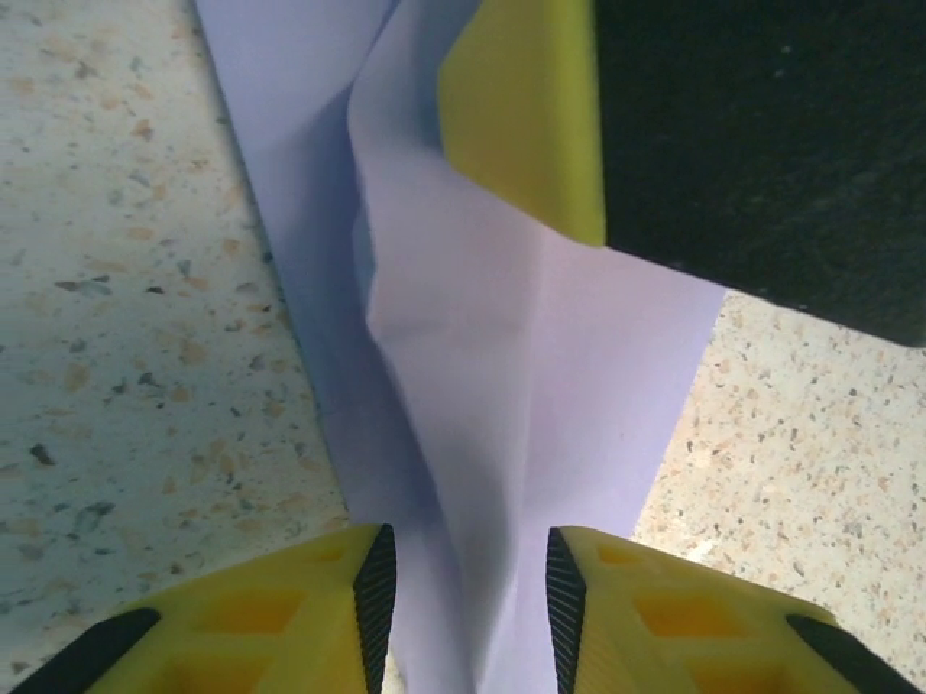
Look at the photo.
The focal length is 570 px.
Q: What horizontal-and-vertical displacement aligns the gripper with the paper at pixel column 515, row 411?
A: The planar move that aligns the end effector with the paper is 0.4 inches right and 0.3 inches up.
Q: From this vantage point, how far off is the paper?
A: Measured from the camera, the paper is 4.6 inches away.
